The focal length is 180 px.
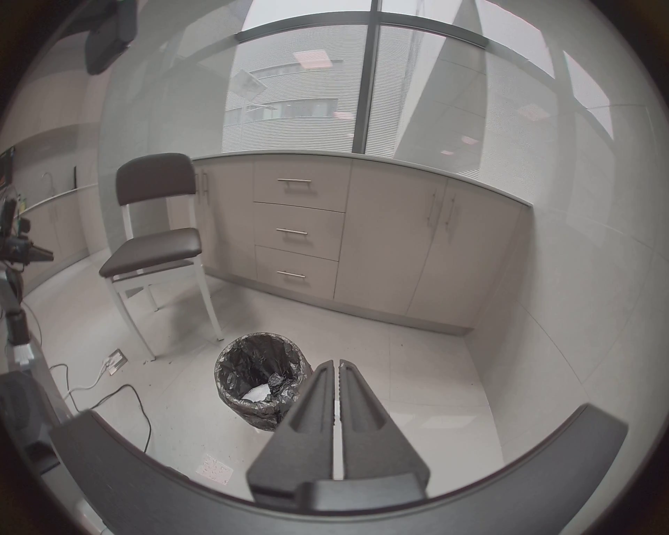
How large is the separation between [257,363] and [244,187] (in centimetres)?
76.9

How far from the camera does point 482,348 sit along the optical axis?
2.308 ft

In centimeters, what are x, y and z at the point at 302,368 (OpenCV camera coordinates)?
(-8.0, 25.5, 41.7)

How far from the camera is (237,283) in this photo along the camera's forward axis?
3.742 feet

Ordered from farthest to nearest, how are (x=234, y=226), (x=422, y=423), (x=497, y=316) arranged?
(x=234, y=226) > (x=497, y=316) > (x=422, y=423)

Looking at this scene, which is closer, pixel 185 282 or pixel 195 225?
pixel 195 225

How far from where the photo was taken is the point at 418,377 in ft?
2.20

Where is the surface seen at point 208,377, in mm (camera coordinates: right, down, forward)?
(-485, 421, 538)

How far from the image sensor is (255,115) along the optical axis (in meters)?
1.08

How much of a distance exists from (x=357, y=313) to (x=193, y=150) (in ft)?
5.44

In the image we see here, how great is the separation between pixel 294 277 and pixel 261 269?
0.20 m

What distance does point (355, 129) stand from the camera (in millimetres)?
941

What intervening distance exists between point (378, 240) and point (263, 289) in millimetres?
771

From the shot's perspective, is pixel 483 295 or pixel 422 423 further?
pixel 483 295

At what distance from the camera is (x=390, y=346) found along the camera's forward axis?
83.5 cm

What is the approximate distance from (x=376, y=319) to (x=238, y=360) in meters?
0.75

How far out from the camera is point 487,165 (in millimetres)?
843

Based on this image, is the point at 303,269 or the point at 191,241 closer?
the point at 191,241

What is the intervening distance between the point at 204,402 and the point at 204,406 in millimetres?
18

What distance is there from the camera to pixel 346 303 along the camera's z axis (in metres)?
0.92

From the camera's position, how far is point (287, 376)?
462mm

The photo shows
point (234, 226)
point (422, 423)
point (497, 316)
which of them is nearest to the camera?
point (422, 423)

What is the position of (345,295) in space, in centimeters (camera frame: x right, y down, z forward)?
(5.7, 14.1, 90.5)
